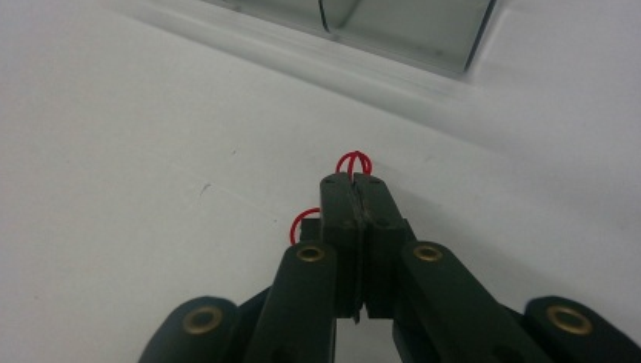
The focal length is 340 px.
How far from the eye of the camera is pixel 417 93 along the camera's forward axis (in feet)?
0.456

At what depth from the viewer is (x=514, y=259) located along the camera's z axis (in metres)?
0.111

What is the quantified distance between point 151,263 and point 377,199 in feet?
0.316

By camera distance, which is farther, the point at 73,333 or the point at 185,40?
the point at 185,40

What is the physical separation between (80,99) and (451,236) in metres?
0.186

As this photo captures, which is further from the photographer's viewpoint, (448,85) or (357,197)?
(448,85)

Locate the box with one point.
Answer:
[403, 22]

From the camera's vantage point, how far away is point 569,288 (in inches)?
4.15

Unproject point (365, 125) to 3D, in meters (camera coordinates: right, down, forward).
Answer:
(0.018, -0.023, 0.137)

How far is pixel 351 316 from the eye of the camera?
8.2 cm

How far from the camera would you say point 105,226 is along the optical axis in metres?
0.140

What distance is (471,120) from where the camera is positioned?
13.1cm

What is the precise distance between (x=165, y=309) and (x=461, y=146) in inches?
5.01

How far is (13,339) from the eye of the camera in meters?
0.129

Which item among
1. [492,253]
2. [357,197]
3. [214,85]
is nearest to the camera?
[357,197]

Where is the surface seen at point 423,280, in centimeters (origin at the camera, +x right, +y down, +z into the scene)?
(1.9, 1.8, 6.2)

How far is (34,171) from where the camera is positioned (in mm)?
157

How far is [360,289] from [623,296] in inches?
3.43
